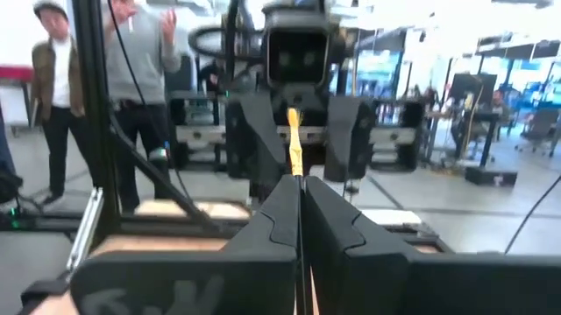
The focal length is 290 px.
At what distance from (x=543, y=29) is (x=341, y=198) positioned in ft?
19.654

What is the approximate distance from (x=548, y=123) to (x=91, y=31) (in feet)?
20.289

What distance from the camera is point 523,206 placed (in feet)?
9.866

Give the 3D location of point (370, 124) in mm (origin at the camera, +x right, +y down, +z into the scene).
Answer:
(64, -24, 197)

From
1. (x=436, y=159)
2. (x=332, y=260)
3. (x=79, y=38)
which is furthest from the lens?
(x=436, y=159)

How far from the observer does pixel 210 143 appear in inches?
8.11

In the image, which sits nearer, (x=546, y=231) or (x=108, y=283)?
(x=108, y=283)

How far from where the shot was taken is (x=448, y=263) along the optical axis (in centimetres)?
3.4

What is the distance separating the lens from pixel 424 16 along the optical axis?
430.3 cm

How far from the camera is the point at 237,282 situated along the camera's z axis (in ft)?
0.114

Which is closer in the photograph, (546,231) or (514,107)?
(546,231)

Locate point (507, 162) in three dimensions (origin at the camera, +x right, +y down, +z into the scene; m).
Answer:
(3.604, 0.054, 4.417)

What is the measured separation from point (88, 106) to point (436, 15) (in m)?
5.123

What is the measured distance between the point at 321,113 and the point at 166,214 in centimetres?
58.2

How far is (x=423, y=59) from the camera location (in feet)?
14.721

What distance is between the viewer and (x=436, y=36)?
437.4cm

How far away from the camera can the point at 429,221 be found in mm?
2572
